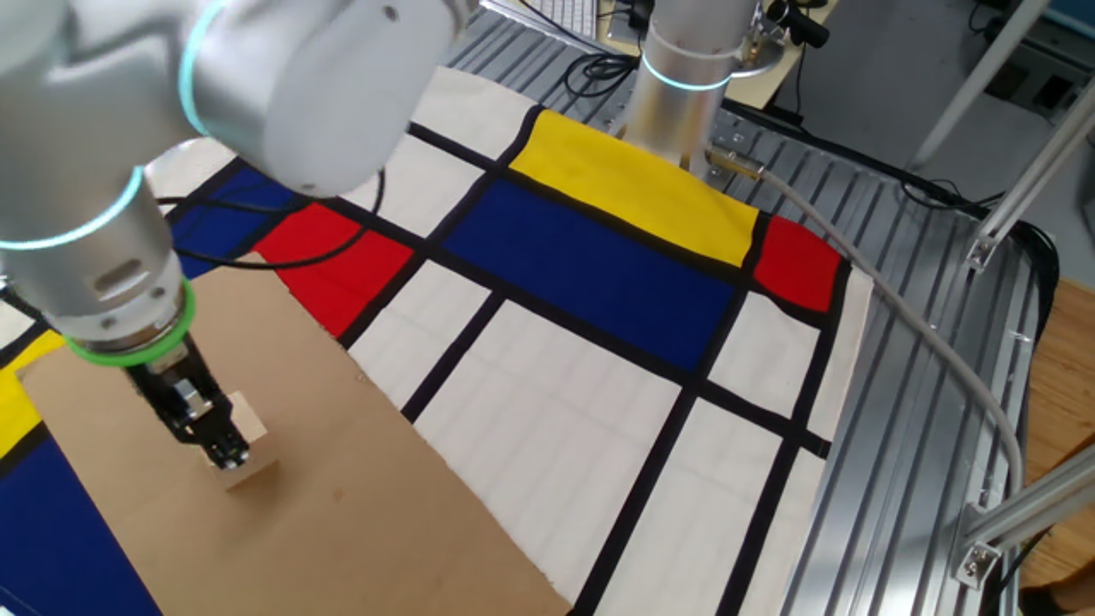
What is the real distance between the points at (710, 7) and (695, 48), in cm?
5.7
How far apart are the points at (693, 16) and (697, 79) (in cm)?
8.9
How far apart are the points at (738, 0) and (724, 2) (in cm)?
1.6
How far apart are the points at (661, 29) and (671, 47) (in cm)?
2.6
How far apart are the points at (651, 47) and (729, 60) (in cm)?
10.4
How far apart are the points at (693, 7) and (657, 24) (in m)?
0.067
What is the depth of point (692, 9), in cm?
93.9
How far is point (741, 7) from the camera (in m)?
0.932
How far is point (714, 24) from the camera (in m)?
0.945
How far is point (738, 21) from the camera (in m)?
0.949
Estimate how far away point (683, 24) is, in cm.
95.7
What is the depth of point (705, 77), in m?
1.007
